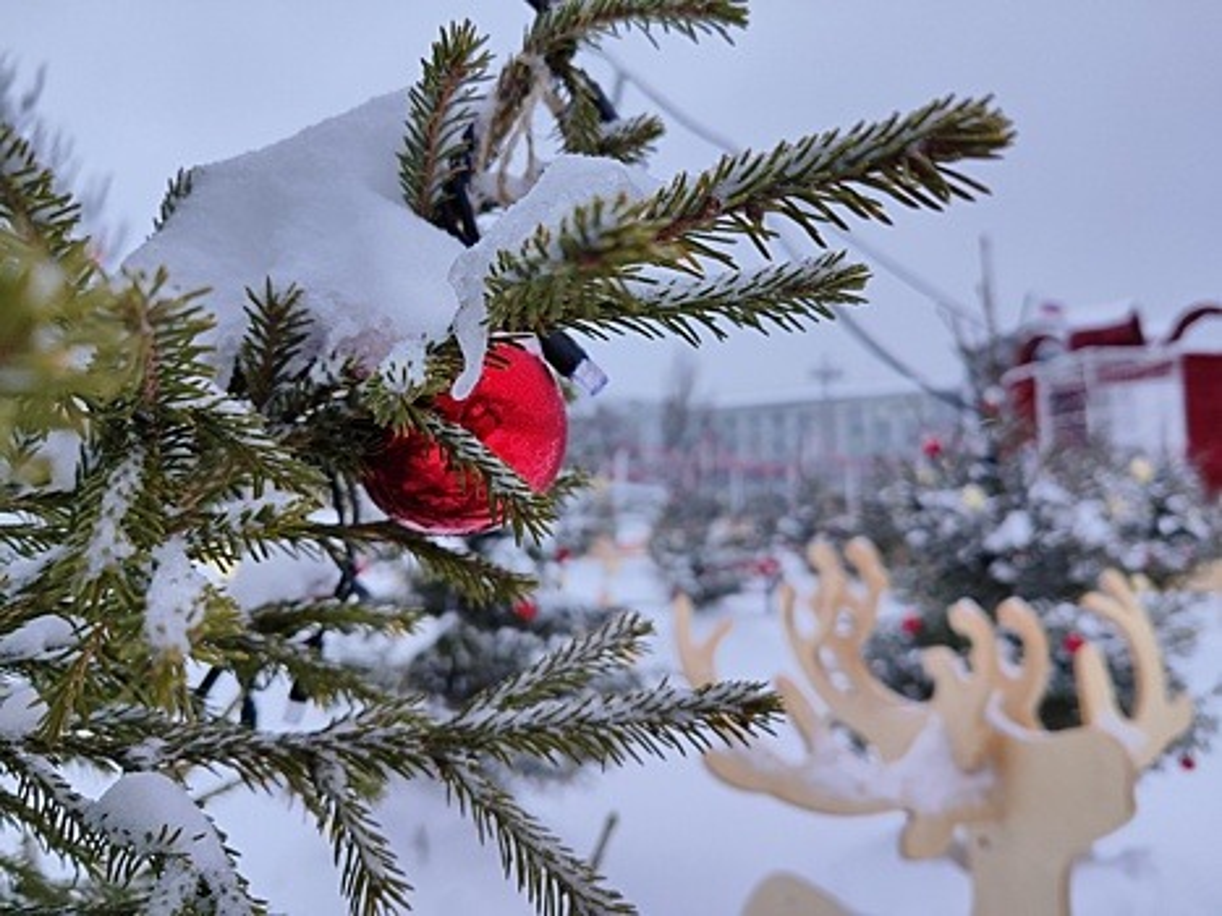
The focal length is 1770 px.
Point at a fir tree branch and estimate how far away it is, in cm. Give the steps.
Pixel: (679, 299)
Opposite edges: (490, 307), (864, 283)
Size in the image = √((864 - 490)² + (307 - 283)²) = 375 px
Physical size ≈ 11.8 cm
Distance from the camera = focal length · physical size / size in the image = 1770 · 11.8 / 375 = 55.7 cm
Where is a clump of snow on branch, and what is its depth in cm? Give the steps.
Pixel: (354, 244)
Opposite edges: (124, 265), (652, 187)
Size in the image = √((652 - 124)² + (265 - 187)²) = 534 px
Physical size ≈ 18.6 cm
Distance from the camera = focal length · physical size / size in the image = 1770 · 18.6 / 534 = 61.7 cm
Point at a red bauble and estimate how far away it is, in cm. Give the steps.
Pixel: (503, 433)
Opposite edges: (388, 514), (556, 383)
Size in the image = √((556 - 388)² + (514 - 383)²) = 213 px
Physical size ≈ 7.8 cm
Distance from the camera = focal length · physical size / size in the image = 1770 · 7.8 / 213 = 64.8 cm
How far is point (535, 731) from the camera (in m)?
0.66
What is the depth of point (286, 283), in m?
0.60
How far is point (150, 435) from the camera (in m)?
0.54
